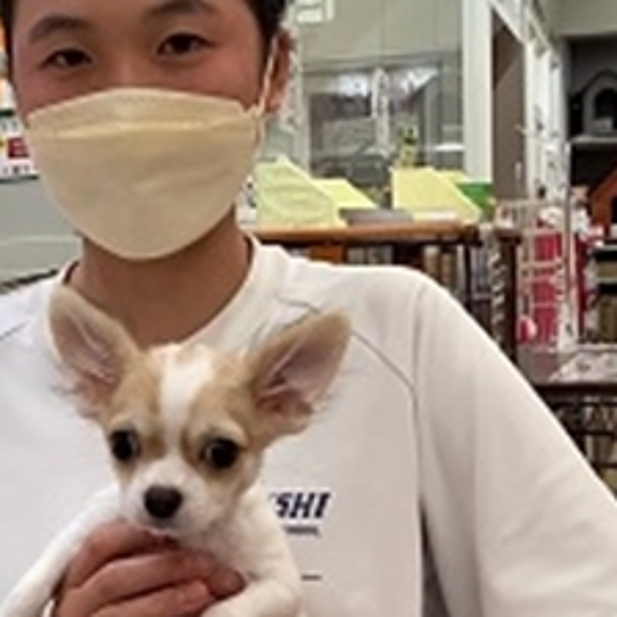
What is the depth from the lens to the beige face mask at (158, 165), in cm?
80.0
